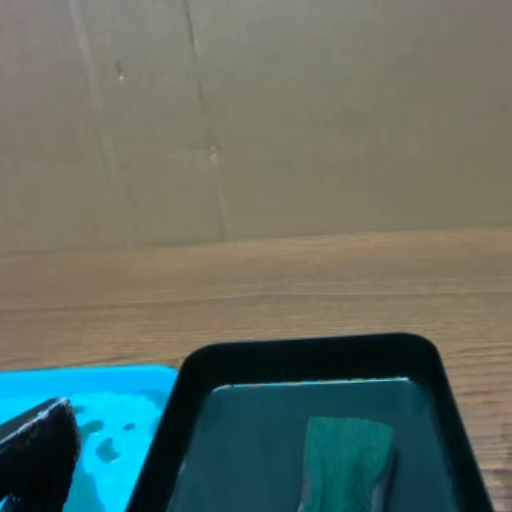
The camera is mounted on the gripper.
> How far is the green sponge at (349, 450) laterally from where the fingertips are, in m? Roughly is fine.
It's 0.03 metres to the right.
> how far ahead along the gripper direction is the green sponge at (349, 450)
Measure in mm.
138 millimetres ahead.
